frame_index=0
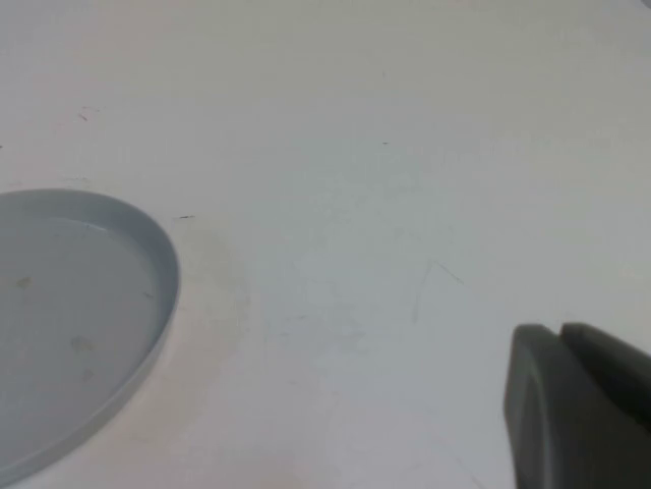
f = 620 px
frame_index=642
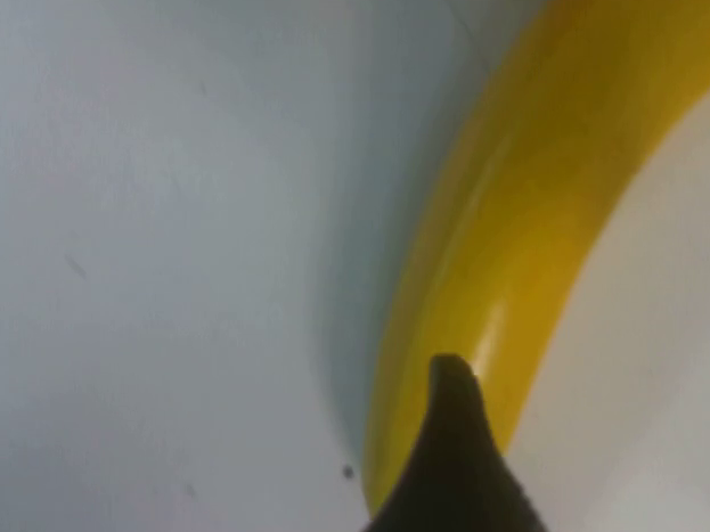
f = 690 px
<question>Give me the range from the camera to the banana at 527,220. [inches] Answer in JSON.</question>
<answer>{"estimate_in": 6.2}</answer>
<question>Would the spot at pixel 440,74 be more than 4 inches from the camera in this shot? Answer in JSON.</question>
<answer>{"estimate": true}</answer>
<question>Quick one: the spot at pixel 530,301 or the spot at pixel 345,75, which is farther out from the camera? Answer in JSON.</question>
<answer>{"estimate": "spot at pixel 345,75"}</answer>
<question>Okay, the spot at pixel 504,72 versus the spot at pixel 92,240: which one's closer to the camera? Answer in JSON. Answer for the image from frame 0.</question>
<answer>{"estimate": "spot at pixel 92,240"}</answer>
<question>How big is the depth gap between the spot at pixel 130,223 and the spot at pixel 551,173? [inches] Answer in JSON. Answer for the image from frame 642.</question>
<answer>{"estimate_in": 2.1}</answer>
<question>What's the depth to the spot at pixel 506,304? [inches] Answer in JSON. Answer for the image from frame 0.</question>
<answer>{"estimate_in": 12.3}</answer>
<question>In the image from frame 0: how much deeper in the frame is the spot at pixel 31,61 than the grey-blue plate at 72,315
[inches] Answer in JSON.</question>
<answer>{"estimate_in": 8.8}</answer>
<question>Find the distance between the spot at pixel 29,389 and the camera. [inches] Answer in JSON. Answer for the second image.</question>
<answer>{"estimate_in": 8.6}</answer>
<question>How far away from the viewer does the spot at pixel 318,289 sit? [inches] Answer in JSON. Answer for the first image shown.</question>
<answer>{"estimate_in": 12.7}</answer>
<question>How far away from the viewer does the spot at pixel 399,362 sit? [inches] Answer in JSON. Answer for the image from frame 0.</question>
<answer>{"estimate_in": 11.3}</answer>
